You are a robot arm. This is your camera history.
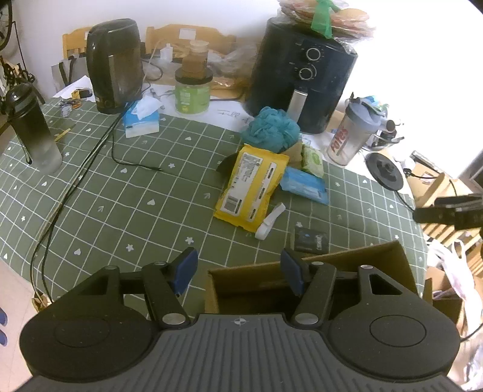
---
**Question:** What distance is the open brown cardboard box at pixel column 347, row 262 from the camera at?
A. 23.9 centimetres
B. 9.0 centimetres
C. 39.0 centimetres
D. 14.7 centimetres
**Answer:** A. 23.9 centimetres

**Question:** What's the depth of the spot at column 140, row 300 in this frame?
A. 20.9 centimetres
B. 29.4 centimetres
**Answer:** B. 29.4 centimetres

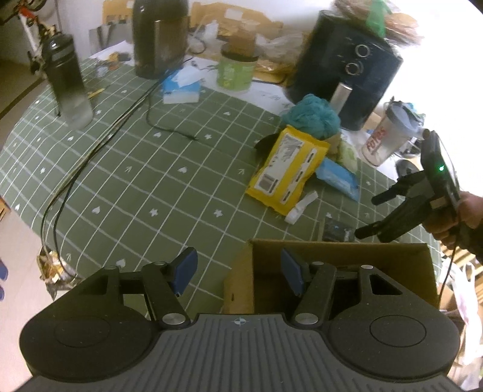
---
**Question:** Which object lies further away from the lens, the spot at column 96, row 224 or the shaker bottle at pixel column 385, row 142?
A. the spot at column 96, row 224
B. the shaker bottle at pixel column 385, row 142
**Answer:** B. the shaker bottle at pixel column 385, row 142

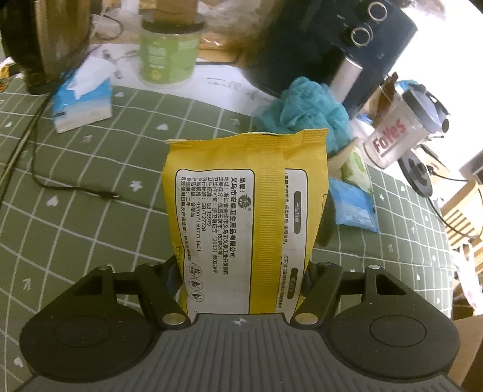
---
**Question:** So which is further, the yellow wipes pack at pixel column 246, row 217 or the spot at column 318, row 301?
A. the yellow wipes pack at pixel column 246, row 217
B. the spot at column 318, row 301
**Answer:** A. the yellow wipes pack at pixel column 246, row 217

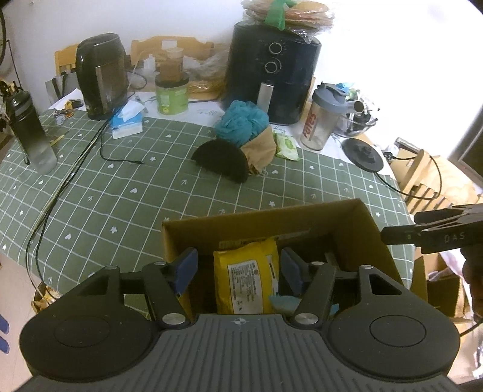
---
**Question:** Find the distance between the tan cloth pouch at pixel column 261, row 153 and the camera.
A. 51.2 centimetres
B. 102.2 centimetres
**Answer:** A. 51.2 centimetres

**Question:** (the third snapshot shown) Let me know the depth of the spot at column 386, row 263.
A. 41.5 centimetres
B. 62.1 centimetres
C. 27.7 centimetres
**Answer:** C. 27.7 centimetres

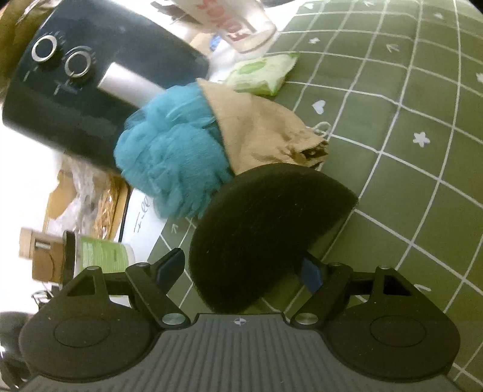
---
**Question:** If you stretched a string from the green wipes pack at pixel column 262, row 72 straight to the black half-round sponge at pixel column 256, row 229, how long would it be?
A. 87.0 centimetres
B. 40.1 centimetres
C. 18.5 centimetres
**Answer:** C. 18.5 centimetres

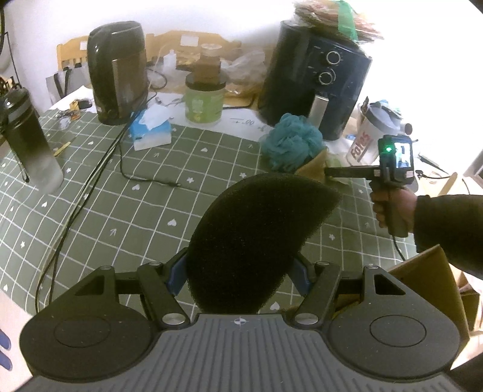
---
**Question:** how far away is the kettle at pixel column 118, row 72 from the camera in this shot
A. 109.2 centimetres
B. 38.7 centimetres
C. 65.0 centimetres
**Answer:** B. 38.7 centimetres

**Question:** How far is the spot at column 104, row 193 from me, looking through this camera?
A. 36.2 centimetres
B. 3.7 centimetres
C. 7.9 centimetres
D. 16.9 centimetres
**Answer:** A. 36.2 centimetres

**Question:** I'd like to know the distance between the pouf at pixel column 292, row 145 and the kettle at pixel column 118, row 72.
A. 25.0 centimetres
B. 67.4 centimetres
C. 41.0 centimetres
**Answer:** C. 41.0 centimetres

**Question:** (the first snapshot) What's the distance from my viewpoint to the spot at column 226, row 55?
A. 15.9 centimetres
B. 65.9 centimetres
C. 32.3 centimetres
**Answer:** B. 65.9 centimetres

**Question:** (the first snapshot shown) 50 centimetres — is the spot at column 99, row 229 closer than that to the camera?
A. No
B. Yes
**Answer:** B. Yes

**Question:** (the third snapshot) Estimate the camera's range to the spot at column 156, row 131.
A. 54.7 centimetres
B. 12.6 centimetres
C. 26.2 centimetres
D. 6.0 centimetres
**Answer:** C. 26.2 centimetres

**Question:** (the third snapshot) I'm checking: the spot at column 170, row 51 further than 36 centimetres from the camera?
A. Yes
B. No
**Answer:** B. No

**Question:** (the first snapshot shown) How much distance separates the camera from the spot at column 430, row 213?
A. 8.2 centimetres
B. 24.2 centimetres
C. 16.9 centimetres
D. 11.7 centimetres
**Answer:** C. 16.9 centimetres

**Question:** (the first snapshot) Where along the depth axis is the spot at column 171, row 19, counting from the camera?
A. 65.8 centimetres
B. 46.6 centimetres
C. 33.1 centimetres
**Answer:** A. 65.8 centimetres

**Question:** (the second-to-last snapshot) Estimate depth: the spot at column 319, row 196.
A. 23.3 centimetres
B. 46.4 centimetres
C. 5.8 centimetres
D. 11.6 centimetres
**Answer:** D. 11.6 centimetres

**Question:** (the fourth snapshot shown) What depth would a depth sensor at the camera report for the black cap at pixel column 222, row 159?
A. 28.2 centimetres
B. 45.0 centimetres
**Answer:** B. 45.0 centimetres

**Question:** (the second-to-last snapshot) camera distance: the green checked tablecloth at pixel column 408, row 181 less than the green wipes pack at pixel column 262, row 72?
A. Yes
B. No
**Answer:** A. Yes

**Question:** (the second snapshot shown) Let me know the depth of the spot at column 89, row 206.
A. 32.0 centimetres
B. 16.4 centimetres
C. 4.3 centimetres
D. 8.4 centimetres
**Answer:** A. 32.0 centimetres

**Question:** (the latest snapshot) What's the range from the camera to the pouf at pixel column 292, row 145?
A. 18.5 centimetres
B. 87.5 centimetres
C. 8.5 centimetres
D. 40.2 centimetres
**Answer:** D. 40.2 centimetres

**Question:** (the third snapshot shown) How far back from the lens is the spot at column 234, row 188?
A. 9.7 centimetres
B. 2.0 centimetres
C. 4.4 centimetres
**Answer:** A. 9.7 centimetres

